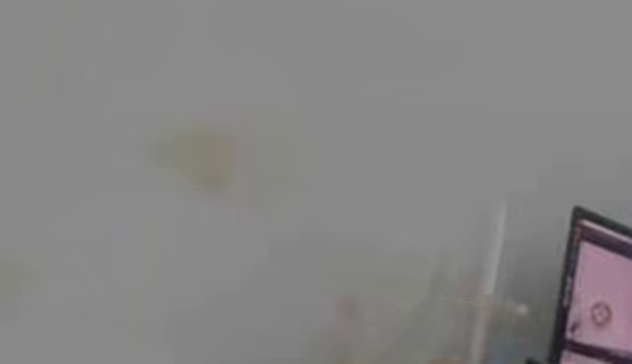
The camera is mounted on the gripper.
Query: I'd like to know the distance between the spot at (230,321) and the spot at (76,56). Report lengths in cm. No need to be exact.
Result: 31cm
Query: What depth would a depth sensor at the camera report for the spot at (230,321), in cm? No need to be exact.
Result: 72cm
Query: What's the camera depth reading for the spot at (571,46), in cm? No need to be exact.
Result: 84cm
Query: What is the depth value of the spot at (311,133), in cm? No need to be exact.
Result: 75cm
